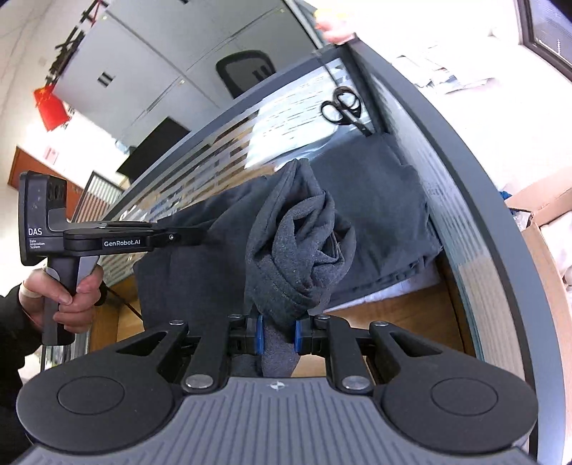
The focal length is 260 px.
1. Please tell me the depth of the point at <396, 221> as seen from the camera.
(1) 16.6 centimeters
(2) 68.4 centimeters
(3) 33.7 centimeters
(3)
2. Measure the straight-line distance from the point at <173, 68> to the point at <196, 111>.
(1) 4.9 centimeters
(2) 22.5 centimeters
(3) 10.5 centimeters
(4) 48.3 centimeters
(4)
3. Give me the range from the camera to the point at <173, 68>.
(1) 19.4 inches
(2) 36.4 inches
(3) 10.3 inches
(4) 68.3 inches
(4)
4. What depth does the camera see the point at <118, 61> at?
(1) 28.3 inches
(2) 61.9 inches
(2)
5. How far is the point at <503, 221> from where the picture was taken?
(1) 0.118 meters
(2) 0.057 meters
(1)
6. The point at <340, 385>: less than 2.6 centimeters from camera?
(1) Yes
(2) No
(2)
